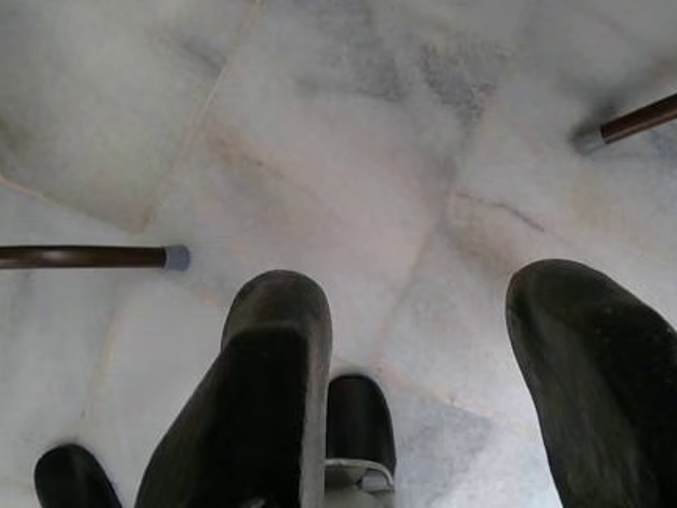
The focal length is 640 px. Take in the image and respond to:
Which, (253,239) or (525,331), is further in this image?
(253,239)

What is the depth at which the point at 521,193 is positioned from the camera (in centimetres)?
65.8

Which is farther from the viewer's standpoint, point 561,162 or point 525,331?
point 561,162

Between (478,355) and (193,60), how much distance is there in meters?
0.437

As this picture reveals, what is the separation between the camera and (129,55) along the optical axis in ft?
2.299

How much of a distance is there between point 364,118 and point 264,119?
107mm

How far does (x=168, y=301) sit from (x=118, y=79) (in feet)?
0.822

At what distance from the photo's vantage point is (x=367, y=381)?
64.4 centimetres

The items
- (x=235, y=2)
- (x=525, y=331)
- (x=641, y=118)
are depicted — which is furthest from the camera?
(x=235, y=2)

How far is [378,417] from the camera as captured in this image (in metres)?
0.623

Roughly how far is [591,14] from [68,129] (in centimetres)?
57.3

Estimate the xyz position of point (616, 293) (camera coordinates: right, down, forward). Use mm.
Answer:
(40, 6, 90)

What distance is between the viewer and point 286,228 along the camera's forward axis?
669mm

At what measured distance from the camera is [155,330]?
2.176ft

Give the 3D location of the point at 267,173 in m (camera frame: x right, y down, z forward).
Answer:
(-0.076, -0.084, 0.676)

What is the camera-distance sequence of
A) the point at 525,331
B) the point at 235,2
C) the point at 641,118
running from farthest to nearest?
the point at 235,2
the point at 641,118
the point at 525,331

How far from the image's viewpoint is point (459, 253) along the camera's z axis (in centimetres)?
65.6

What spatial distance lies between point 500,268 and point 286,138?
263 mm

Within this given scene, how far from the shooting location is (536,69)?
670 millimetres

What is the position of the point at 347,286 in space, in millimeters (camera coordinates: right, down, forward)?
(9, 34, 659)

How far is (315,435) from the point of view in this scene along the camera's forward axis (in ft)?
0.246

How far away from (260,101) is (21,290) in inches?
12.84
